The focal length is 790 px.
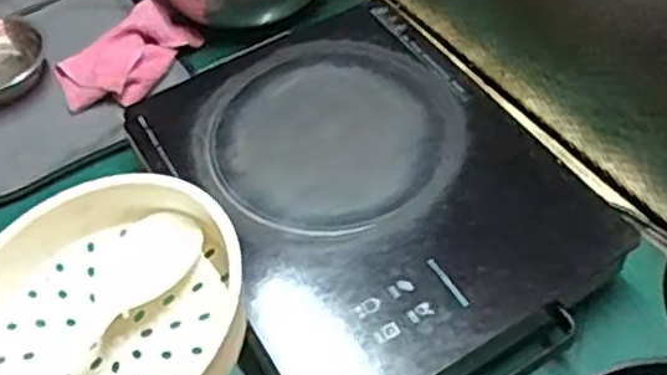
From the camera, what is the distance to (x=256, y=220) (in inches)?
27.26

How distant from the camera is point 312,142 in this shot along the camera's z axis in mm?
757

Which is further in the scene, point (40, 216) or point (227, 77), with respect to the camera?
point (227, 77)

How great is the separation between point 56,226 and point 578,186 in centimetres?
42.4

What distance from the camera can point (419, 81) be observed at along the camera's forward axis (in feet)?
2.602

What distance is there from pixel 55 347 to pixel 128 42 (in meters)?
0.437

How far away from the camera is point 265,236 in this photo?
0.690 m

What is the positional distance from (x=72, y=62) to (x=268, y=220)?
1.254 ft

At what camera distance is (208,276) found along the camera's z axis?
0.576 m

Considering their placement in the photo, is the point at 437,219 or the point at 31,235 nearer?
the point at 31,235

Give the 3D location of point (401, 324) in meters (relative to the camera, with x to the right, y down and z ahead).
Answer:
(0.053, 0.105, 0.627)

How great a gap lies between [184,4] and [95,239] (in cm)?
40.9

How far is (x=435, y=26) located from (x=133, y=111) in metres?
0.390

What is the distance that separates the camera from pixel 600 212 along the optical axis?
66.2cm

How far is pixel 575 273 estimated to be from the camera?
0.641m

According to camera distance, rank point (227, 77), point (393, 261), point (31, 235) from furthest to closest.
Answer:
point (227, 77) → point (393, 261) → point (31, 235)

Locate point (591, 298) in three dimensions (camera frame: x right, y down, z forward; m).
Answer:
(0.224, 0.095, 0.698)

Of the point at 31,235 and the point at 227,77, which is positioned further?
the point at 227,77

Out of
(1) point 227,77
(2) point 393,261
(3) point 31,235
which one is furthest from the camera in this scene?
(1) point 227,77

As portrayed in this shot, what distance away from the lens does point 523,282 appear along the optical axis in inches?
25.15

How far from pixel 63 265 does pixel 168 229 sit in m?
0.088

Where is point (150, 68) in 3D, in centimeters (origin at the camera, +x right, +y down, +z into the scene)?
(-21.2, -13.9, 91.5)

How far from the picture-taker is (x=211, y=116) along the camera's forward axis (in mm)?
779
